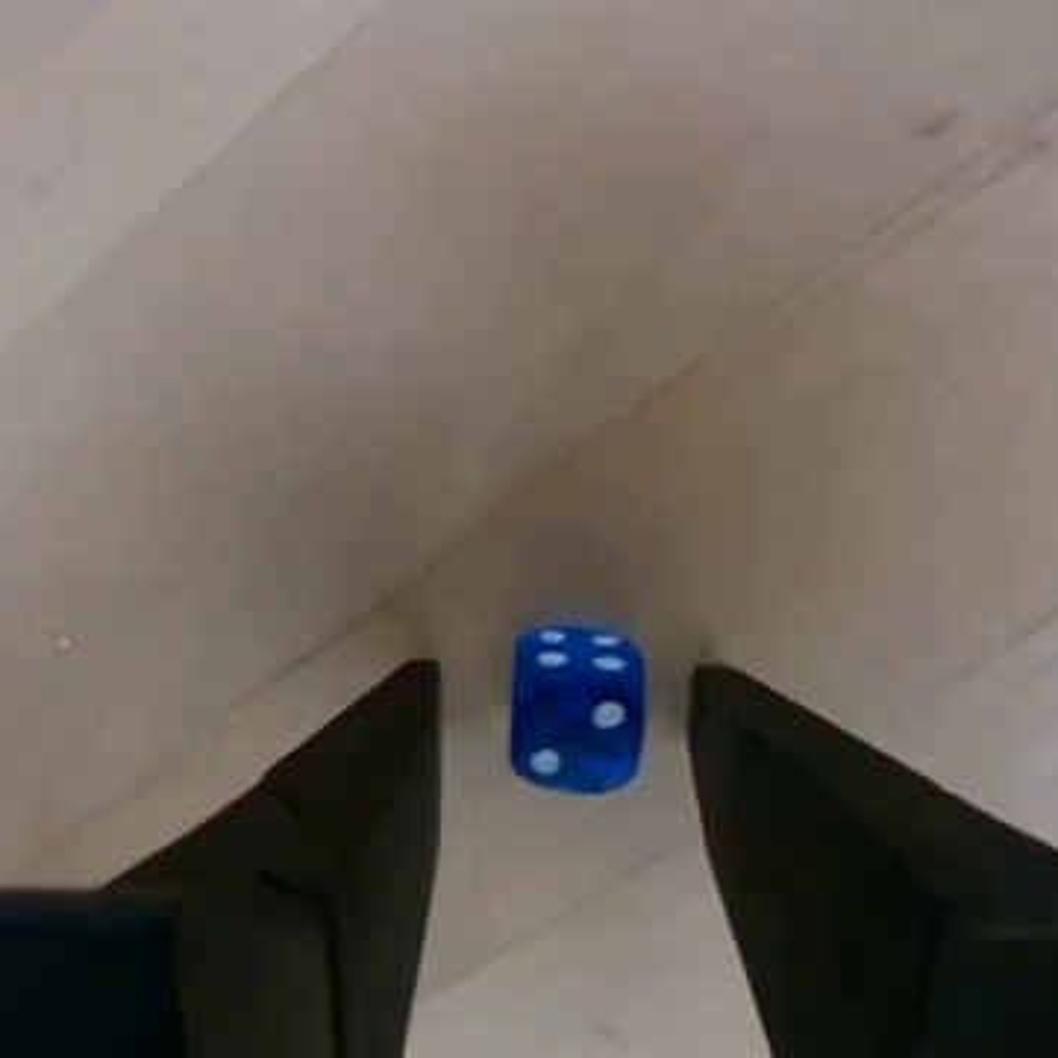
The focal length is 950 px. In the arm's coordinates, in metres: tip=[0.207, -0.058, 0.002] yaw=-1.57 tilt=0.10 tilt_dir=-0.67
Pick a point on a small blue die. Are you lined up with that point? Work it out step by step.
Small blue die: at (574, 709)
Where the gripper would land: (560, 706)
Offset right in the picture ≈ 0.000 m
Offset up in the picture ≈ 0.004 m
Picture right, in the arm's axes = (cos(yaw), sin(yaw)) = (cos(-1.57), sin(-1.57)) = (0.001, -1.000)
Picture up, in the arm's axes = (-sin(yaw), cos(yaw)) = (1.000, 0.001)
Move = offset right * picture right + offset up * picture up = 0.000 * (0.001, -1.000) + 0.004 * (1.000, 0.001) = (0.004, 0.000) m
Target = tip + move = (0.207, -0.058) + (0.004, 0.000) = (0.211, -0.058) m
Length of the move = sqrt(0.004^2 + 0.000^2) = 0.004 m
Lined up (within 0.02 m)? 0.004 < 0.02, so yes
